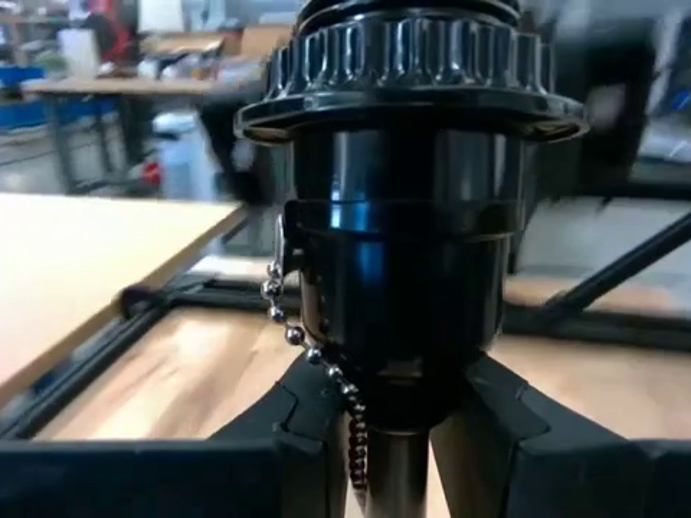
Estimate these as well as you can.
Give me the depth of point 577,157. (in m) Format: JSON Answer: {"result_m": 0.192}
Looking at this photo, what's the depth of the black socket at 399,216, in m? Format: JSON Answer: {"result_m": 0.073}
Can you tell how far point 105,343 is from the camera, in m? Format: JSON Answer: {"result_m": 0.567}
How far from the camera would you say point 685,223 is, in m? Format: JSON Answer: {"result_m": 0.515}
